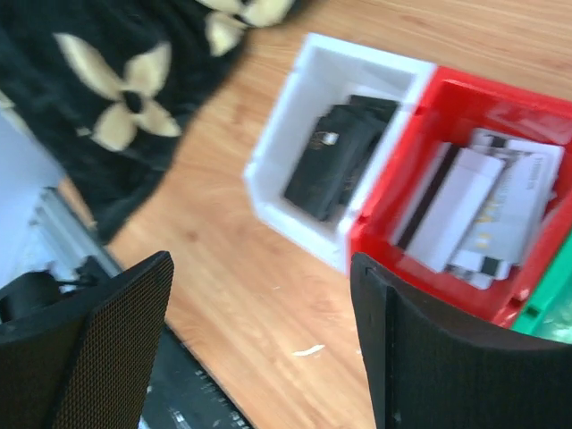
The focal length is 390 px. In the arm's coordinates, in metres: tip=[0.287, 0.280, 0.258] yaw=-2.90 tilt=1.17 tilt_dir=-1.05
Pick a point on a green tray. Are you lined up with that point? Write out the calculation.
Green tray: at (562, 316)
Going straight down, the gripper lands at: (416, 282)
Gap right in the picture ≈ 0.102 m
Gap up in the picture ≈ -0.027 m
Picture right, in the arm's axes = (cos(yaw), sin(yaw)) = (cos(-2.90), sin(-2.90)) = (-0.971, -0.239)
Picture up, in the arm's axes = (-sin(yaw), cos(yaw)) = (0.239, -0.971)
Move = gap right × picture right + gap up × picture up = 0.102 × (-0.971, -0.239) + (-0.027) × (0.239, -0.971) = (-0.105, 0.002) m
Target = tip + move = (0.287, 0.280) + (-0.105, 0.002) = (0.182, 0.282) m
Distance to move = √((-0.105)² + 0.002²) = 0.105 m
Lined up (within 0.02 m)? 0.105 ≥ 0.02, so no
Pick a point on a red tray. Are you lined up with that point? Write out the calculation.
Red tray: at (467, 102)
Going straight down, the gripper lands at: (416, 282)
Gap right in the picture ≈ 0.063 m
Gap up in the picture ≈ 0.127 m
Picture right, in the arm's axes = (cos(yaw), sin(yaw)) = (cos(-2.90), sin(-2.90)) = (-0.971, -0.239)
Picture up, in the arm's axes = (-sin(yaw), cos(yaw)) = (0.239, -0.971)
Move = gap right × picture right + gap up × picture up = 0.063 × (-0.971, -0.239) + 0.127 × (0.239, -0.971) = (-0.031, -0.138) m
Target = tip + move = (0.287, 0.280) + (-0.031, -0.138) = (0.256, 0.142) m
Distance to move = √((-0.031)² + (-0.138)²) = 0.141 m
Lined up (within 0.02 m)? 0.141 ≥ 0.02, so no
